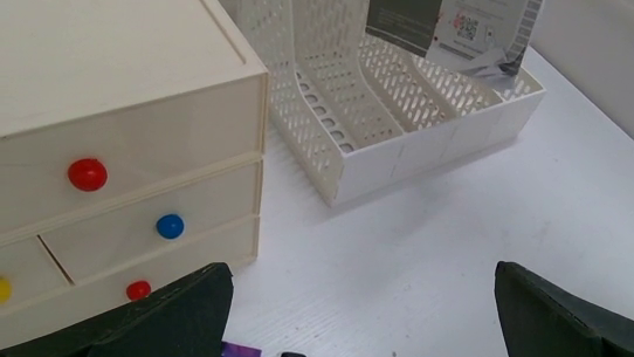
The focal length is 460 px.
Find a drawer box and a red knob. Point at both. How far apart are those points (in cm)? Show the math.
Drawer box: at (232, 245), depth: about 42.3 cm
Red knob: at (87, 174), depth: about 25.3 cm
Gap across the image: about 5.5 cm
Depth gap = 42.3 - 25.3 = 17.0 cm
Total distance = sqrt(gap across the image^2 + depth gap^2) = sqrt(5.5^2 + 17.0^2) = 17.9 cm
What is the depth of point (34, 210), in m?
0.260
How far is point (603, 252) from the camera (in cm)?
59.2
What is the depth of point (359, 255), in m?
0.504
